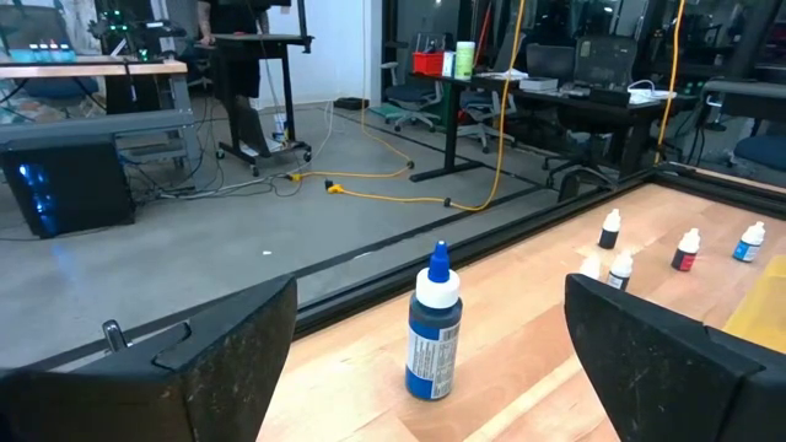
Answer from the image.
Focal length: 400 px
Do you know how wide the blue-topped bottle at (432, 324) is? 3 cm
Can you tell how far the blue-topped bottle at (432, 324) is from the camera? 25 cm
